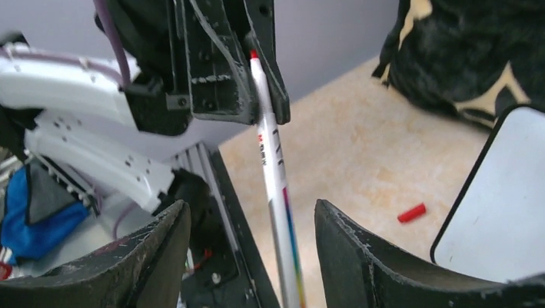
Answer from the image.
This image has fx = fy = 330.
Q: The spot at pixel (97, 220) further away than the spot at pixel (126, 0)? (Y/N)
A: Y
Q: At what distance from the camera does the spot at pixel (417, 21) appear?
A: about 21.2 inches
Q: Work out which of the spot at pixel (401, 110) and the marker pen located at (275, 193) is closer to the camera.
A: the marker pen located at (275, 193)
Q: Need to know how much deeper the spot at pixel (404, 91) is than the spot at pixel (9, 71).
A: about 10.1 inches
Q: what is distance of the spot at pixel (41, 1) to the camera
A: about 22.5 inches
